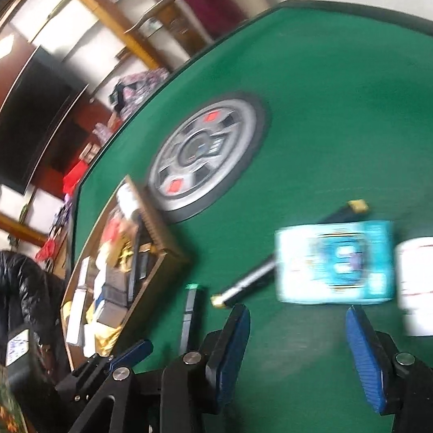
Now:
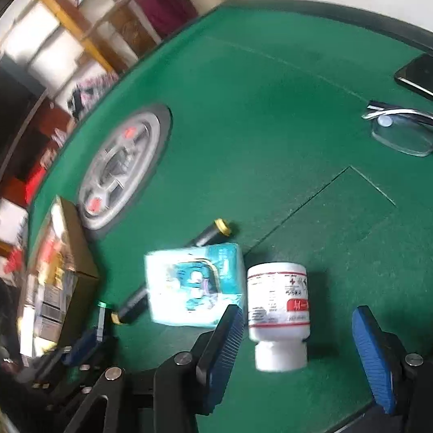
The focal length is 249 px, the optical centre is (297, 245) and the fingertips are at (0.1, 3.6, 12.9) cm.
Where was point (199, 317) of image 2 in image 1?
[346, 293]
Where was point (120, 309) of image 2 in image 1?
[225, 290]
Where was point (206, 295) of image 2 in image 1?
[357, 270]
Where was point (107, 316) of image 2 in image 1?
[198, 298]
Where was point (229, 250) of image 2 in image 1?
[381, 226]
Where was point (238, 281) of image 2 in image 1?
[391, 255]
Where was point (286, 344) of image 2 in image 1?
out of view
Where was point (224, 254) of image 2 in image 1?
[378, 229]
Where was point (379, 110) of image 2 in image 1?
out of view
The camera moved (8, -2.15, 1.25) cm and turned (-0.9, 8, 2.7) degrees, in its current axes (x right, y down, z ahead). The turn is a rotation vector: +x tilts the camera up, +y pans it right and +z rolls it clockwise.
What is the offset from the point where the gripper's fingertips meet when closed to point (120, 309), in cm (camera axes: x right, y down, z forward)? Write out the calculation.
Same point in image 1: (225, 290)
Lens distortion: too large to triangulate
Estimated depth ≈ 19.2 cm
Right of the camera ≈ -17.3 cm
Down from the camera ≈ 6.3 cm
Offset = (right, down, depth) - fingertips = (-17.3, 6.3, 19.2) - (0.1, 3.6, 12.9) = (-17.4, 2.7, 6.3) cm
If I closed now, would that point be between the fingertips? no
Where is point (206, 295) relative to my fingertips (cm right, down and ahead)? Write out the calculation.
Same point in image 1: (357, 270)
Lens distortion: small
Corrected for the turn = (357, 270) rotated by (0.9, -8, -2.7) degrees = (322, 264)
Parallax in x = 322 - 206 = 116 px
Pixels from centre = 322 - 297 = 25 px
Depth = (focal length * move right - pixels from centre * move ahead) / parallax = (249 * 8 - 25 * 1.25) / 116 = (1992 - 31.25) / 116 = 1960.75 / 116 = 16.9 cm
Right of the camera ≈ -6.6 cm
Down from the camera ≈ 3.6 cm
Offset = (right, down, depth) - fingertips = (-6.6, 3.6, 16.9) - (0.1, 3.6, 12.9) = (-6.7, 0.0, 4.0) cm
If I closed now, would that point be between the fingertips? no
